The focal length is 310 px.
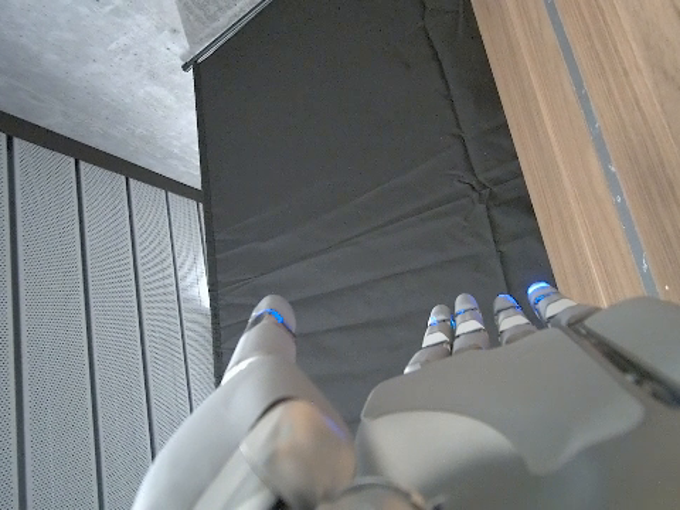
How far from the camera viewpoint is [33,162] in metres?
1.359

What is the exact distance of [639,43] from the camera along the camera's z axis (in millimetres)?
166

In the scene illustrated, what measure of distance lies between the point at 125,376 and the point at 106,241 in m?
0.523

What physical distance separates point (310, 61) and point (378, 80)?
0.235m

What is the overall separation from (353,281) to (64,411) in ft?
3.741

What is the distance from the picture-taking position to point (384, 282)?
70.6cm

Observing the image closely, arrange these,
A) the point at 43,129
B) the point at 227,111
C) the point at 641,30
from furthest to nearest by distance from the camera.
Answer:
the point at 43,129
the point at 227,111
the point at 641,30

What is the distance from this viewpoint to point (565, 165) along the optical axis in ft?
1.022

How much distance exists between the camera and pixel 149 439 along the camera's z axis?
137.4cm

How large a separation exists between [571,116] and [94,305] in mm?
1628

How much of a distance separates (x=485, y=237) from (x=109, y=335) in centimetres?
146.4

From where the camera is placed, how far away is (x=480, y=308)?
59.0 cm

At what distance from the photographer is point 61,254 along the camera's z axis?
1.335 m

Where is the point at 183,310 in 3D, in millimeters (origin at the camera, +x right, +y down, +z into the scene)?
(-762, 261, 1683)

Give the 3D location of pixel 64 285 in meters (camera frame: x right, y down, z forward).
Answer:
(-0.995, 0.108, 1.309)

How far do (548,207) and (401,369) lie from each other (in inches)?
16.73

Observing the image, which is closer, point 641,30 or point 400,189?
point 641,30

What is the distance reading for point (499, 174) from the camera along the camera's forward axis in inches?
22.86

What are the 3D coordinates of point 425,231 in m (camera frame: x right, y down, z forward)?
(0.187, -0.046, 0.660)

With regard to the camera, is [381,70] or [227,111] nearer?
[381,70]

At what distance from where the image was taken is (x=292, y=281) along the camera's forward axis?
2.722 feet

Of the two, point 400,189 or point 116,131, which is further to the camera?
point 116,131

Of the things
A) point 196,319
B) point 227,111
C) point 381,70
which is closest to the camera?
point 381,70
